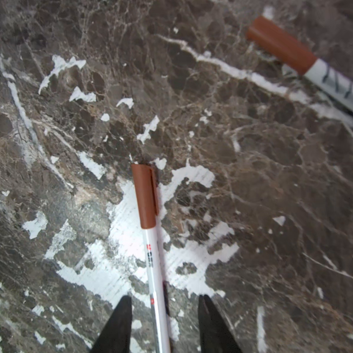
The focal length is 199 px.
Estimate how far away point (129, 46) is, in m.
0.139
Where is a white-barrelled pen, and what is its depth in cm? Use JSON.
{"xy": [153, 262], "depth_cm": 13.5}
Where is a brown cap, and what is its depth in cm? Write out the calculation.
Pixel: (145, 195)
Endpoints: (142, 164), (152, 227)
Apparent size = sqrt((152 - 142)^2 + (227 - 164)^2) = 64 px
Physical size ≈ 4.1 cm
Depth = focal length * physical size / apparent size = 199 * 4.1 / 64 = 12.7 cm
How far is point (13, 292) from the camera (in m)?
0.169
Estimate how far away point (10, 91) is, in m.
0.157
